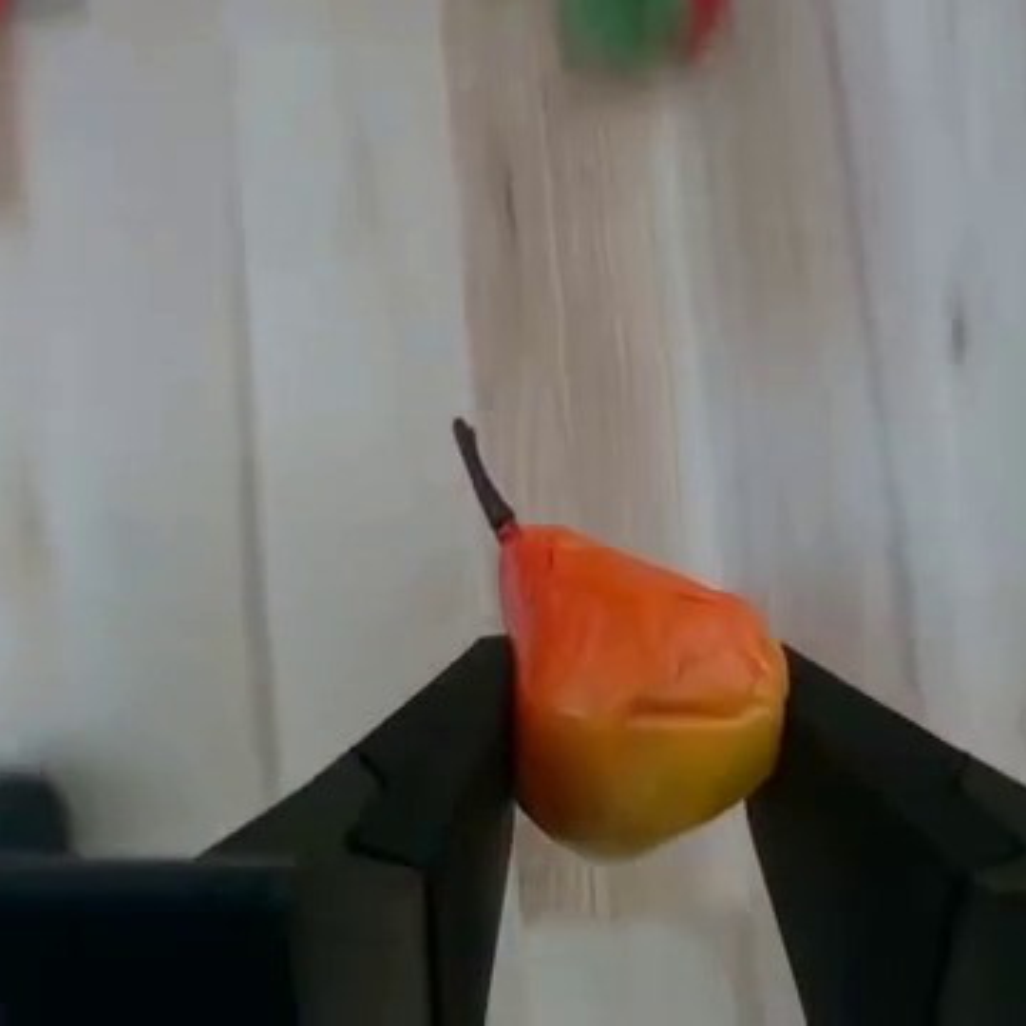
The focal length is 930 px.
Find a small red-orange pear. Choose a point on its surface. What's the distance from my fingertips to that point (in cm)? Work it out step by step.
Where the fingertips would meet: at (636, 676), depth ≈ 10.9 cm
Small red-orange pear: at (634, 693), depth ≈ 8.3 cm
Forward = object depth - fingertip depth = 8.3 - 10.9 = -2.6 cm
Right of the fingertips ≈ -0.3 cm
Down from the fingertips ≈ -0.3 cm
Distance = √(forward² + right² + down²) = √((-2.6)² + (-0.3)² + (-0.3)²) = 2.6 cm
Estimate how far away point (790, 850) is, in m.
0.086
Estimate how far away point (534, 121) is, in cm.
18.4
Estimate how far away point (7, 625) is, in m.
0.182
